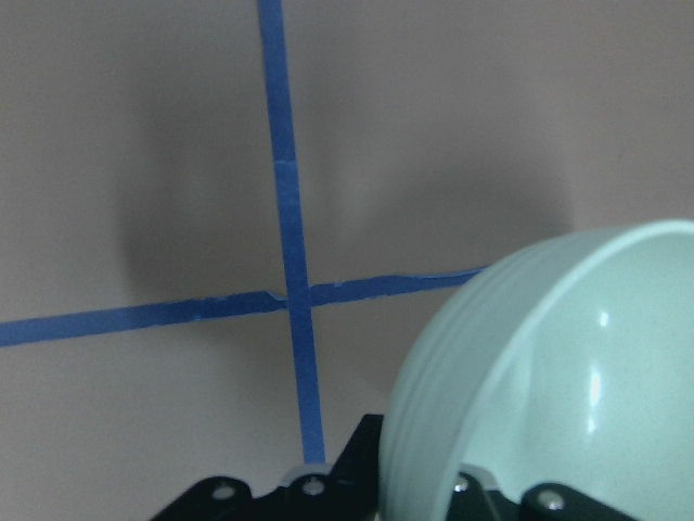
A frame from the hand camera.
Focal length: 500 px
(1) How far apart, point to point, are the spot at pixel (455, 406) and the spot at pixel (414, 210)? (Unit: centimeters) No need to be exact. Say it as you would aloud.
Solution: thirteen centimetres
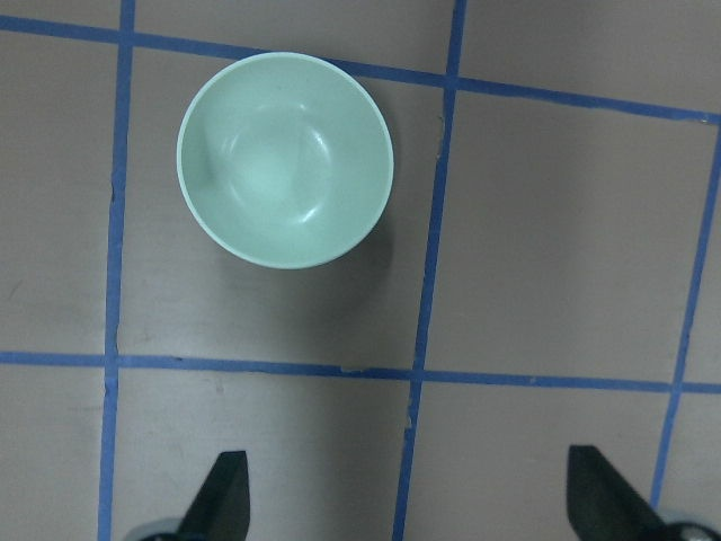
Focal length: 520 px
(2) How far apart, point to point, are the spot at pixel (216, 46) and the spot at pixel (95, 98)? (Unit: centimeters) No need to be exact. Say it as you would aloud.
Solution: nine centimetres
